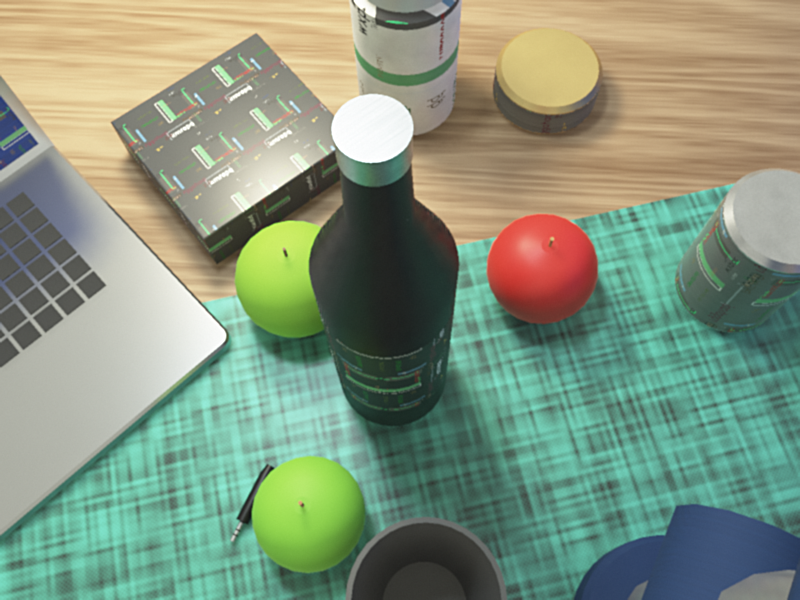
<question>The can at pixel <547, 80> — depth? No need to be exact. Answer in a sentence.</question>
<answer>It's roughly 63 centimeters from the lens.</answer>
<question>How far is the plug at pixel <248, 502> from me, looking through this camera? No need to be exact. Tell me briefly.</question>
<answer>Somewhere near 53 centimeters.</answer>
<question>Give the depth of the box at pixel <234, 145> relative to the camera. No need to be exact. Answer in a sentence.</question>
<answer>It's roughly 60 centimeters from the lens.</answer>
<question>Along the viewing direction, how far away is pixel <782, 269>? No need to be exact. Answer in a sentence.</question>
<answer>It's about 48 centimeters away.</answer>
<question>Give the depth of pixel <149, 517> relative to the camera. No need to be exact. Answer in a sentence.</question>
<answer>It's about 54 centimeters away.</answer>
